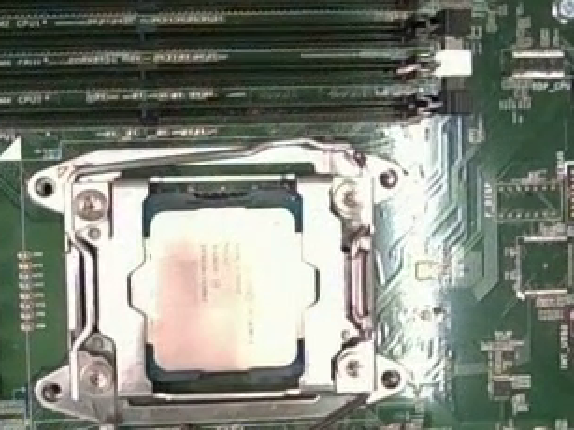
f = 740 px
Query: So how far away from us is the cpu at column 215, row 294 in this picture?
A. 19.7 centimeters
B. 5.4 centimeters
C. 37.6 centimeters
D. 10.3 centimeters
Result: A
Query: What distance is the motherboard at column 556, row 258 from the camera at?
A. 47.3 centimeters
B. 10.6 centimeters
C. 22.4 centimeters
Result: C
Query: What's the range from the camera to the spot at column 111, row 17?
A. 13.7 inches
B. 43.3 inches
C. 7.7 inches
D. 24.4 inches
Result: C
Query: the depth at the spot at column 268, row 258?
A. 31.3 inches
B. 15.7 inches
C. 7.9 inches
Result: C
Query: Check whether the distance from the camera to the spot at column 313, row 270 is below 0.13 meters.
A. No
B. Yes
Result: A
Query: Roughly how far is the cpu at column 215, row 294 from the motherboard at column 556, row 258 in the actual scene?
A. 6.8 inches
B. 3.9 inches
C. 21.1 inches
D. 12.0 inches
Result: B
